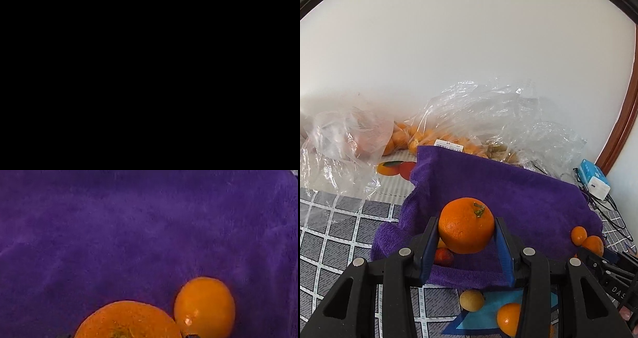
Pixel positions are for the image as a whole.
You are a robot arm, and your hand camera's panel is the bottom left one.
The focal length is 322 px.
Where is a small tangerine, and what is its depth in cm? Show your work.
Position in the image: (204, 311)
Edge pixels: (177, 295), (234, 323)
Size in the image = √((234 − 177)² + (323 − 295)²) = 64 px
Actual size ≈ 3.2 cm
Distance = focal length × actual size / size in the image = 322 × 3.2 / 64 = 16.1 cm
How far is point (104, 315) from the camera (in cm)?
10.5
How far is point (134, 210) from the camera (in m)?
0.247
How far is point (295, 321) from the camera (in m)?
0.141
